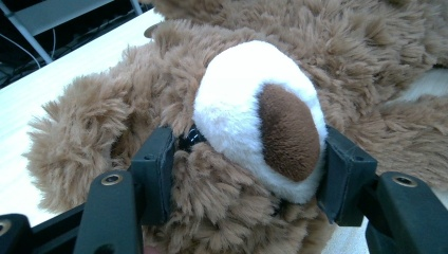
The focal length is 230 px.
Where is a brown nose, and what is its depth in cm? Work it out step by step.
Location: (290, 134)
Edges: (285, 91), (294, 181)
Size in pixels = sqrt((294 - 285)^2 + (181 - 91)^2) = 90 px
True size ≈ 3.2 cm
Depth = focal length * true size / size in pixels = 230 * 3.2 / 90 = 8.2 cm
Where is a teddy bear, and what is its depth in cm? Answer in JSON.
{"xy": [254, 71], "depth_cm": 8.5}
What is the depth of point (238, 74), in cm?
8.5
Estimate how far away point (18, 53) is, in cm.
167.3
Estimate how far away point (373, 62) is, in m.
0.143
